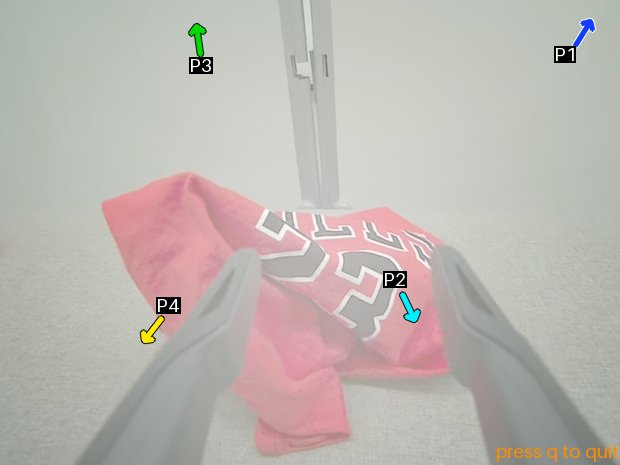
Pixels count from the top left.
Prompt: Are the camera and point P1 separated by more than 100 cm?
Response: no

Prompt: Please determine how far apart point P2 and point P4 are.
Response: ~19.6 cm

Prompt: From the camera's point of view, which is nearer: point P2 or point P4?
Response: That would be point P2.

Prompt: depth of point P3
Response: 69.6 cm from the camera.

